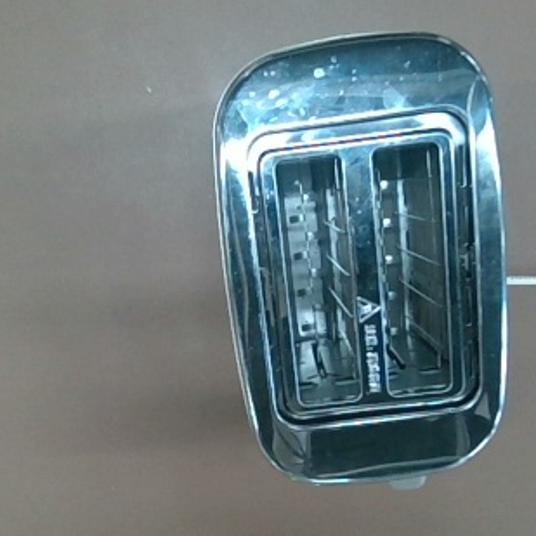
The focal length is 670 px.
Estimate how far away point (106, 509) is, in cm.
61.4
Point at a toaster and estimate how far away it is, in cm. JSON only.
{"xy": [361, 255], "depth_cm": 37.2}
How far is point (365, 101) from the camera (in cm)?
34.9
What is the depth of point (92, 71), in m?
0.525
